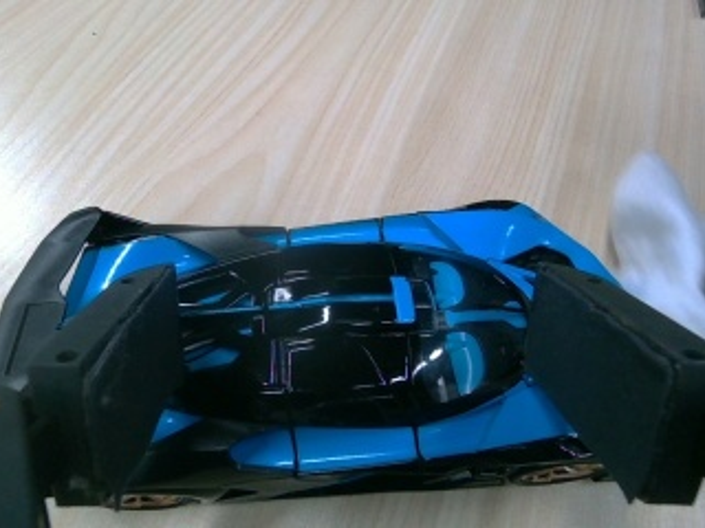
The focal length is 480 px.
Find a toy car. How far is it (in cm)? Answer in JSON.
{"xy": [358, 390], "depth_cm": 8.8}
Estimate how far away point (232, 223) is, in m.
0.16
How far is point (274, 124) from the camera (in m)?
0.19
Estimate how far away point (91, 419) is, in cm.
6.1
